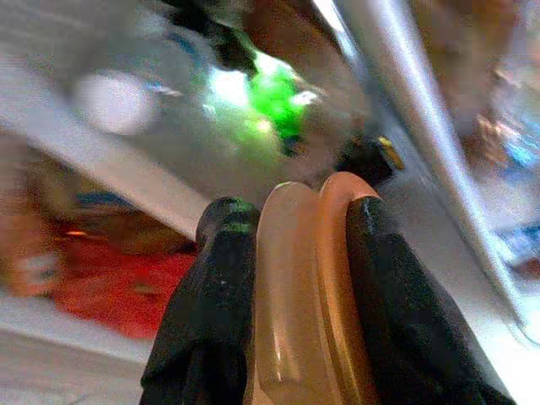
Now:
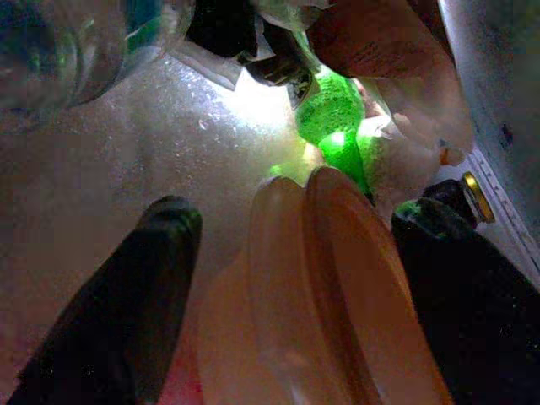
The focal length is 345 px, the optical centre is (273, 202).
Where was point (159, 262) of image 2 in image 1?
on the gripper
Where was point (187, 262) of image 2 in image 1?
on the gripper
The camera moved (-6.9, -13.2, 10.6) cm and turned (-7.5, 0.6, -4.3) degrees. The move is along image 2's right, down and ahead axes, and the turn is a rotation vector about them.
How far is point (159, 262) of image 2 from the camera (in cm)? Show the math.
In image 1: it moves with the camera, so can't triangulate
Estimated depth: about 7.0 cm
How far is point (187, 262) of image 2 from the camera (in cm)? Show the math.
In image 1: it moves with the camera, so can't triangulate
Estimated depth: about 8.4 cm
